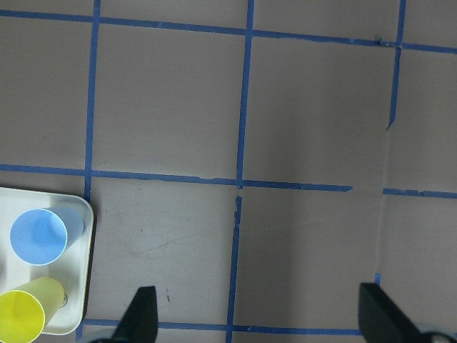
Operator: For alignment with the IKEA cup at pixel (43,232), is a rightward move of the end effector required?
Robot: no
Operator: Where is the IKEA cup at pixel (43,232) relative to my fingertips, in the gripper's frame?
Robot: left: 28.1 centimeters, down: 6.2 centimeters, forward: 31.0 centimeters
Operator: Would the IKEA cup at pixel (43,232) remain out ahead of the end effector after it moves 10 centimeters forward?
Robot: yes
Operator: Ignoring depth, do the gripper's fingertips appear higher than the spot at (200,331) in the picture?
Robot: yes
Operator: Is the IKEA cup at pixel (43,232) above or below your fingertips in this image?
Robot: above
